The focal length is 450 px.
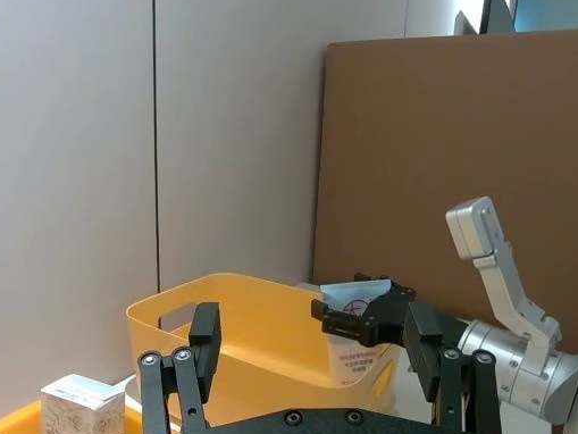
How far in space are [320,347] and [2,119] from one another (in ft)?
1.514

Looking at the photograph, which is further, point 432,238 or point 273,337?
point 432,238

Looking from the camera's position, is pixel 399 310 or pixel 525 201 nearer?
pixel 399 310

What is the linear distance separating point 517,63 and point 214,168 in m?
0.524

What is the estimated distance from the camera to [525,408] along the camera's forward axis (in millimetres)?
345

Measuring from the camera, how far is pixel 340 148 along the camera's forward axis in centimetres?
92.5

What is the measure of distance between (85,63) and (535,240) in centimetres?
72.5

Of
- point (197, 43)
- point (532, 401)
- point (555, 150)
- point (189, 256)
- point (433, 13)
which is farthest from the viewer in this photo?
point (433, 13)

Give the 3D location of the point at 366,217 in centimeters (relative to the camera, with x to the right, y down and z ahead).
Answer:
(15.9, 0.2, 91.8)

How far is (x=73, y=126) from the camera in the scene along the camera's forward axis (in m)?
0.482

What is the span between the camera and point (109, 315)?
55.7 centimetres

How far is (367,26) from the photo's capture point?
3.537 feet

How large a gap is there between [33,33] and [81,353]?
35.1cm

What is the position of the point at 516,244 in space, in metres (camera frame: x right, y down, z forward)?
(0.400, 0.049, 0.773)

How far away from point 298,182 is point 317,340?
1.236ft

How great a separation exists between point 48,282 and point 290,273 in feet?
1.740

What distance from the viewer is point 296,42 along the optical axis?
0.829m

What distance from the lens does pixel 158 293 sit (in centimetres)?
57.8

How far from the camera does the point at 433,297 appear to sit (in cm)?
86.7

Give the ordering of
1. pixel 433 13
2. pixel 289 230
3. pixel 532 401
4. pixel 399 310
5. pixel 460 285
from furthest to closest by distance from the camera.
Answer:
pixel 433 13 > pixel 289 230 > pixel 460 285 > pixel 399 310 > pixel 532 401

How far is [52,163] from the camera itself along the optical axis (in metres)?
0.467

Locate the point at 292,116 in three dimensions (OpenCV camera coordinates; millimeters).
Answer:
(7, -190, 856)

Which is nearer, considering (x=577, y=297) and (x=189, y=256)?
(x=189, y=256)
